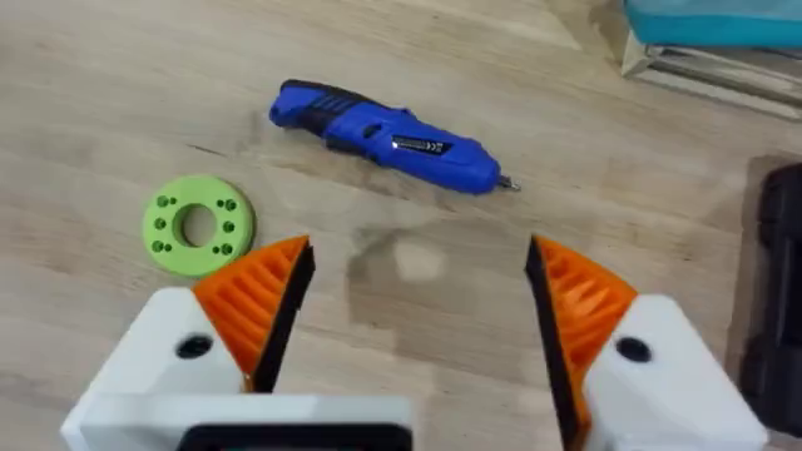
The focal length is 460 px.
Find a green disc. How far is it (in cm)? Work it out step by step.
Pixel: (191, 261)
Endpoints: (143, 226), (252, 226)
Apparent span = 252 - 143 = 109 px
Physical span ≈ 9.1 cm
Distance = focal length * physical span / apparent span = 460 * 9.1 / 109 = 38.4 cm
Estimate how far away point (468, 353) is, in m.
0.41
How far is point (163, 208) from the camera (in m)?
0.39
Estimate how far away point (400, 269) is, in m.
0.42
